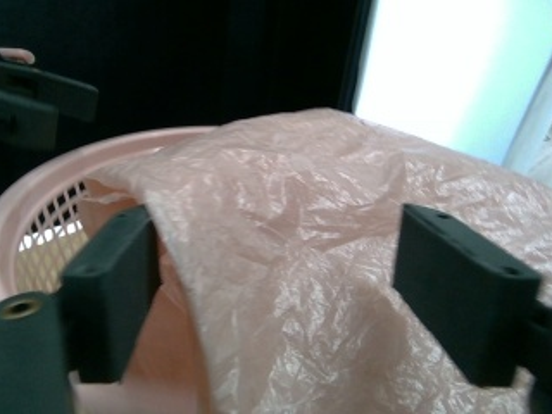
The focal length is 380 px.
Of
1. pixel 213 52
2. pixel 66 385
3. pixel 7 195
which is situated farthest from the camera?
pixel 213 52

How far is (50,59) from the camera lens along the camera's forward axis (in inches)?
39.61

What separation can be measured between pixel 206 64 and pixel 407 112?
3.161 ft

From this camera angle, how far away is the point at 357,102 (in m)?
1.946

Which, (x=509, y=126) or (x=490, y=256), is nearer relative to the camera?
(x=490, y=256)

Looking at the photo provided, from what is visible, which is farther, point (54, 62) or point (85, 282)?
point (54, 62)

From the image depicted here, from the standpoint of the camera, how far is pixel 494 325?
0.231 feet

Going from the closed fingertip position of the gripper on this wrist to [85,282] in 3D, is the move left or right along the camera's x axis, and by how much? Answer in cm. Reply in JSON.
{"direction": "left", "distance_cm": 3.2}

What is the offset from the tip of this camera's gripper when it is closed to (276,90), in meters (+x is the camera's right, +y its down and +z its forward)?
(0.001, -0.505, 1.497)

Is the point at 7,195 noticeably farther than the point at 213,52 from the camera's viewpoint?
No

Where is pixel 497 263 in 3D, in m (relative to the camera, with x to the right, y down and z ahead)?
(0.041, 0.010, 0.072)

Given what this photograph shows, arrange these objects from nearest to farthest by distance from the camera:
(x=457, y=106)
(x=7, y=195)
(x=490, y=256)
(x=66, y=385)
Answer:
(x=66, y=385), (x=490, y=256), (x=7, y=195), (x=457, y=106)

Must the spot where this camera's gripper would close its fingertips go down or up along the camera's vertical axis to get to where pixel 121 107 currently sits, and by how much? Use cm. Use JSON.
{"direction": "up", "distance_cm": 34.3}

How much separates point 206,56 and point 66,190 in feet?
4.210

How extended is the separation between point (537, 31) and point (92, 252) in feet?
5.761

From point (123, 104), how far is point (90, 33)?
0.783 feet

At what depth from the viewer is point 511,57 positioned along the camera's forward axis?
1473 mm

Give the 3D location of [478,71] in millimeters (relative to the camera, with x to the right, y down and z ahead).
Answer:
(800, -538, 1553)

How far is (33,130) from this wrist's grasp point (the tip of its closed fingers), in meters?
0.143

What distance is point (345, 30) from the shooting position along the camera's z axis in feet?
4.416

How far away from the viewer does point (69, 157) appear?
0.858 ft

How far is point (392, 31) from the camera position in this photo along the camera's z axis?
171.2 centimetres

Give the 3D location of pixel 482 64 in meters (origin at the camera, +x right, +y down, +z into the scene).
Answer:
(0.806, -0.561, 1.540)

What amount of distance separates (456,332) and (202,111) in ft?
4.993

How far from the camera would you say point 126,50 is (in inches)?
45.59

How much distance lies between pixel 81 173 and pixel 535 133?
208.4cm

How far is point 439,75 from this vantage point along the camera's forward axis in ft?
5.420
